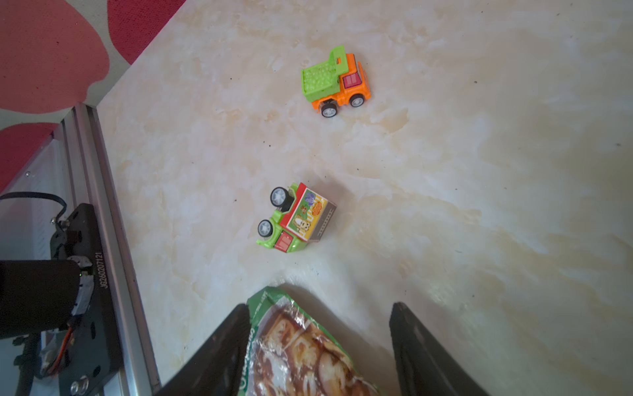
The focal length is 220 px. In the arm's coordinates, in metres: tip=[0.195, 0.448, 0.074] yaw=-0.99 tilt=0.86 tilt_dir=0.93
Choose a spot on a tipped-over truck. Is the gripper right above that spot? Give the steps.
Tipped-over truck: at (296, 217)
Where the gripper would land: (349, 297)
Offset right in the picture ≈ -0.027 m
Offset up in the picture ≈ 0.046 m
Picture right, in the arm's axes = (cos(yaw), sin(yaw)) = (cos(-0.99), sin(-0.99)) = (0.549, -0.836)
Picture up, in the arm's axes = (-sin(yaw), cos(yaw)) = (0.836, 0.549)
Move = offset right × picture right + offset up × picture up = -0.027 × (0.549, -0.836) + 0.046 × (0.836, 0.549) = (0.024, 0.048) m
Goal = tip + move = (0.195, 0.448) + (0.024, 0.048) = (0.219, 0.496) m
Length of the move = √(0.024² + 0.048²) = 0.054 m
Lined up (within 0.02 m)? 0.054 ≥ 0.02, so no
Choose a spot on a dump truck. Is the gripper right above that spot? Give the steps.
Dump truck: at (333, 82)
Where the gripper would land: (349, 297)
Offset right in the picture ≈ 0.003 m
Offset up in the picture ≈ 0.136 m
Picture right, in the arm's axes = (cos(yaw), sin(yaw)) = (cos(-0.99), sin(-0.99)) = (0.549, -0.836)
Picture up, in the arm's axes = (-sin(yaw), cos(yaw)) = (0.836, 0.549)
Move = offset right × picture right + offset up × picture up = 0.003 × (0.549, -0.836) + 0.136 × (0.836, 0.549) = (0.115, 0.072) m
Goal = tip + move = (0.195, 0.448) + (0.115, 0.072) = (0.310, 0.520) m
Length of the move = √(0.115² + 0.072²) = 0.136 m
Lined up (within 0.02 m)? 0.136 ≥ 0.02, so no
